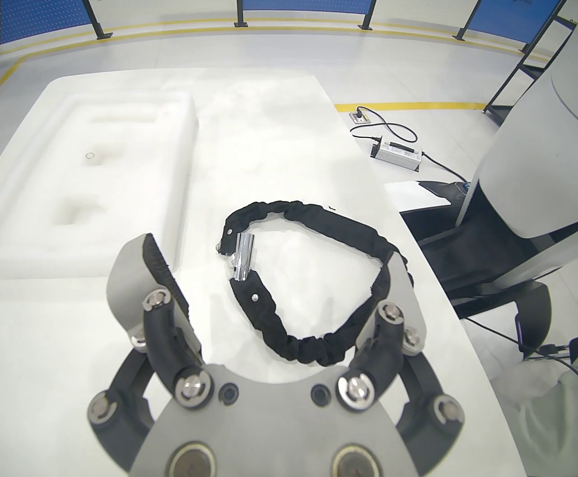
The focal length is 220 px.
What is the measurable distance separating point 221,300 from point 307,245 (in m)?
0.12

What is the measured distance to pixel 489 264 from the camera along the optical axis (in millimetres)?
537

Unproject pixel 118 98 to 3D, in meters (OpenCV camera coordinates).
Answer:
(-0.250, -0.228, 0.323)

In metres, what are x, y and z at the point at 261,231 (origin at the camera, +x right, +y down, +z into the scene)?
(-0.019, -0.014, 0.275)

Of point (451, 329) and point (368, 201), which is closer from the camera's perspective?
point (451, 329)

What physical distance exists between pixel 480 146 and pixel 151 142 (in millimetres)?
2064

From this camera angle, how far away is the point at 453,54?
2.29 m

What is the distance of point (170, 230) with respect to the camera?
0.24 metres

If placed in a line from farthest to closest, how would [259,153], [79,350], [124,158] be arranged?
[259,153] > [124,158] > [79,350]

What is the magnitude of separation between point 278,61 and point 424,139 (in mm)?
1372

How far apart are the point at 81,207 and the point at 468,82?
3103 millimetres

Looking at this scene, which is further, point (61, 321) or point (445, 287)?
point (445, 287)

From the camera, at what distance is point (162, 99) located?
334 mm

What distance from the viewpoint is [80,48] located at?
1.85 meters

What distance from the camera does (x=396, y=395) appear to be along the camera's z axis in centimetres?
19.5

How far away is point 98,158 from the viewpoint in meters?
0.27

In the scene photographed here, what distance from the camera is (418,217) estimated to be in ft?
2.07

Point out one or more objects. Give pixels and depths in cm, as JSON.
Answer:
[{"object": "silver cylinder", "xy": [244, 256], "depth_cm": 21.5}]
